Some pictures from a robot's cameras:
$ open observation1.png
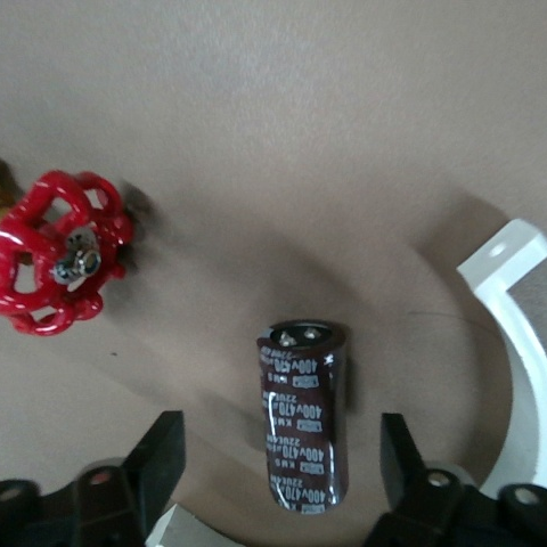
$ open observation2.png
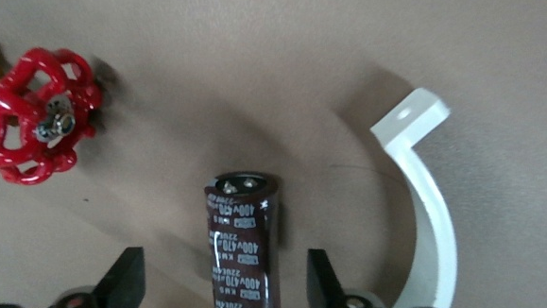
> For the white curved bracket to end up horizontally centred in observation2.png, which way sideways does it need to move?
left
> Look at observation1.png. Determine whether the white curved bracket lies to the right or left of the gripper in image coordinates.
right
